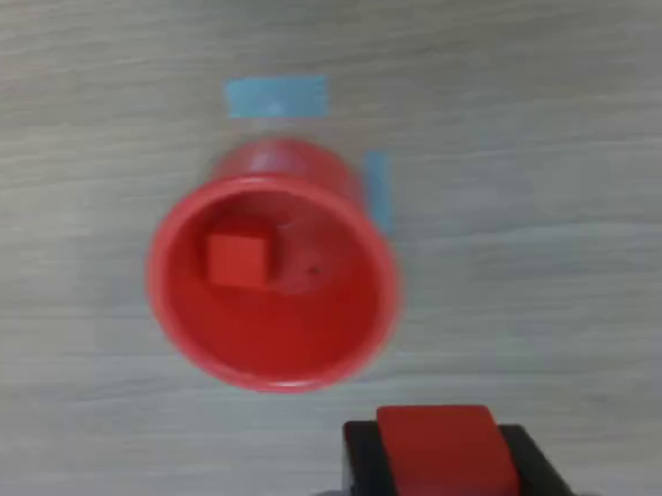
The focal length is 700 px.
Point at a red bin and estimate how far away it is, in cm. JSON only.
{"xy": [274, 273], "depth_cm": 33.1}
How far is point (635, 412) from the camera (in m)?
0.365
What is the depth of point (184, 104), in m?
0.312
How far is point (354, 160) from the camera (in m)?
0.317
